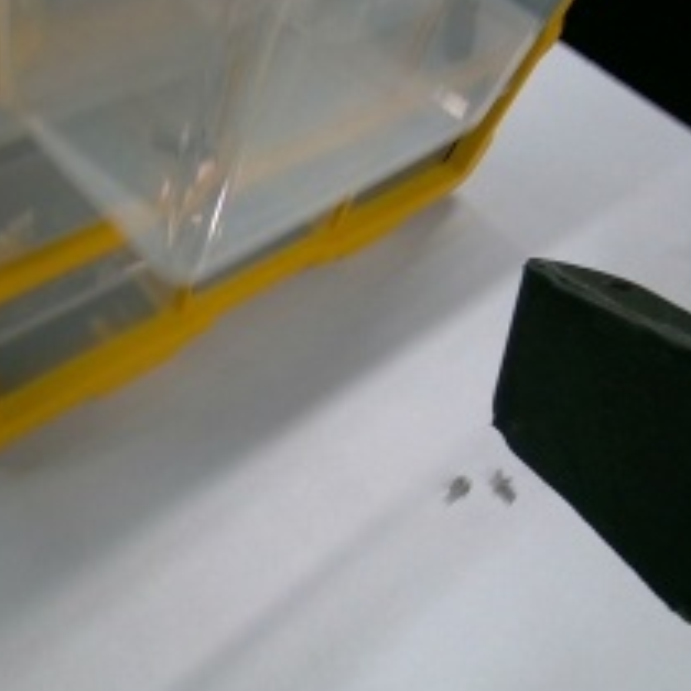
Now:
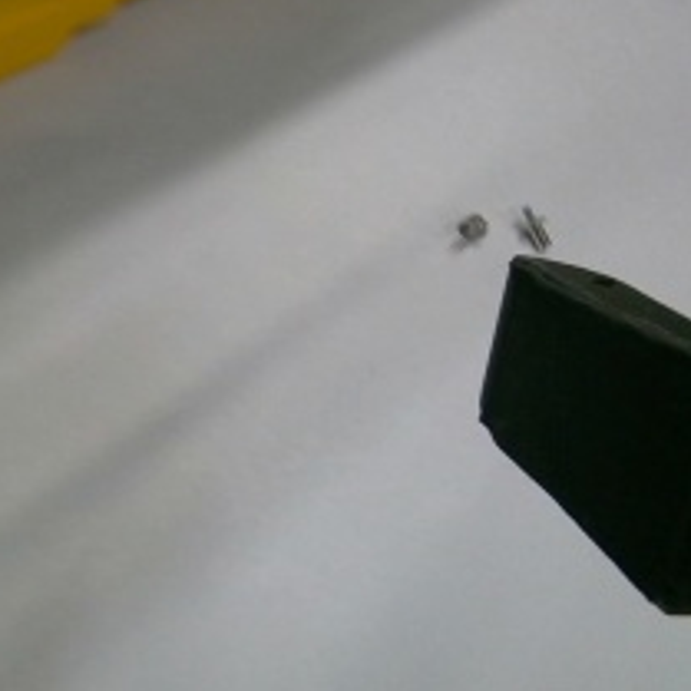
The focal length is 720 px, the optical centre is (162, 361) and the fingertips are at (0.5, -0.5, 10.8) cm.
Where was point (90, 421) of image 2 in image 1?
[206, 629]
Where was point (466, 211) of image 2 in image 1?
[456, 472]
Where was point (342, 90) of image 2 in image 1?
[366, 377]
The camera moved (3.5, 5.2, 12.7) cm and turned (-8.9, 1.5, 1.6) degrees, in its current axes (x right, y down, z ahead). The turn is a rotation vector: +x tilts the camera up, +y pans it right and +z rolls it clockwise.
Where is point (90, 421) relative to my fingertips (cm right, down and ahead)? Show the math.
Same point in image 1: (206, 629)
Lens distortion: small
With the camera's turn undone = (206, 629) rotated by (8.9, -1.5, -1.6) degrees = (191, 506)
Disparity in x = 191 − 90 = 101 px
Pixels from centre = 191 − 162 = 29 px
Depth = (focal length × move right − pixels from centre × move ahead) ÷ disparity = (720 × 3.5 − 29 × 12.7) ÷ 101 = (2520 − 368.3) ÷ 101 = 2151.7 ÷ 101 = 21.3 cm
Right of the camera = (x − centre x) × depth ÷ focal length = (90 − 162) × 21.3 ÷ 720 = -2.1 cm
Down from the camera = (y − centre y) × depth ÷ focal length = (421 − 361) × 21.3 ÷ 720 = 1.8 cm
Offset = (right, down, depth) − fingertips = (-2.1, 1.8, 21.3) − (0.5, -0.5, 10.8) = (-2.6, 2.3, 10.5) cm
Would the fingertips close on that exact spot? no
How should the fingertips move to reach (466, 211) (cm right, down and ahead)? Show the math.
Same point in image 1: (456, 472)
Lens distortion: small
With the camera's turn undone = (456, 472) rotated by (8.9, -1.5, -1.6) degrees = (433, 351)
Disparity in y = 351 − 211 = 140 px
Pixels from centre = 351 − 361 = -10 px
Depth = (focal length × move down − pixels from centre × move ahead) ÷ disparity = (720 × 5.2 − (-10) × 12.7) ÷ 140 = (3744 − (-127)) ÷ 140 = 3871 ÷ 140 = 27.6 cm
Right of the camera = (x − centre x) × depth ÷ focal length = (466 − 162) × 27.6 ÷ 720 = 11.7 cm
Down from the camera = (y − centre y) × depth ÷ focal length = (211 − 361) × 27.6 ÷ 720 = -5.8 cm
Offset = (right, down, depth) − fingertips = (11.7, -5.8, 27.6) − (0.5, -0.5, 10.8) = (11.2, -5.3, 16.8) cm
Would the fingertips close on that exact spot? no
